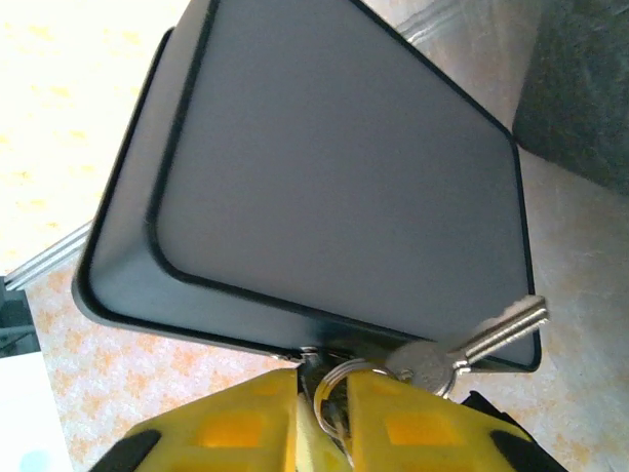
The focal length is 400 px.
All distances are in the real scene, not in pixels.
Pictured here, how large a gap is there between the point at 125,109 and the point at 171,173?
23.33 inches

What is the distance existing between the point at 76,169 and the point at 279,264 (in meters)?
0.713

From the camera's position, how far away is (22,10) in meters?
0.415

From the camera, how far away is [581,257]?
0.204 m

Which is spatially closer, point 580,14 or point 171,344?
point 580,14

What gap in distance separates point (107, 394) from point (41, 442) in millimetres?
788

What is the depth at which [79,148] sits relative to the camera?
634 millimetres

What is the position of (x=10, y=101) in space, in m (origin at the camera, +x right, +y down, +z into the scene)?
(-0.381, -0.169, 0.507)

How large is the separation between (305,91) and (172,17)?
46.7cm

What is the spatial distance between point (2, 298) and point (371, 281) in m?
3.232

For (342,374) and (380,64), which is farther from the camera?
(380,64)

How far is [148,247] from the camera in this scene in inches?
3.15

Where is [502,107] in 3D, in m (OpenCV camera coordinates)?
(0.098, -0.067, 0.206)

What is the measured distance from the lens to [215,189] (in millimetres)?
91

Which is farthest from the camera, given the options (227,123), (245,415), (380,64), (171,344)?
(171,344)

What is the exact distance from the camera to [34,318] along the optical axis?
0.932m

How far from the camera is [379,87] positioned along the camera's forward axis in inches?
5.40

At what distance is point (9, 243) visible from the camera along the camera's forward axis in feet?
2.665

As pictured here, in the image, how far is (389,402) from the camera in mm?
73

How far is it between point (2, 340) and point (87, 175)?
233.5 centimetres

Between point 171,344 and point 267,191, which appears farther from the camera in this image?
point 171,344

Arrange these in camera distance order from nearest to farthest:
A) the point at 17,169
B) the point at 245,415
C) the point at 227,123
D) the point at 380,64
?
the point at 245,415, the point at 227,123, the point at 380,64, the point at 17,169

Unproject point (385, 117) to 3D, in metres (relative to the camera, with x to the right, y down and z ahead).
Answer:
(0.024, -0.041, 0.137)
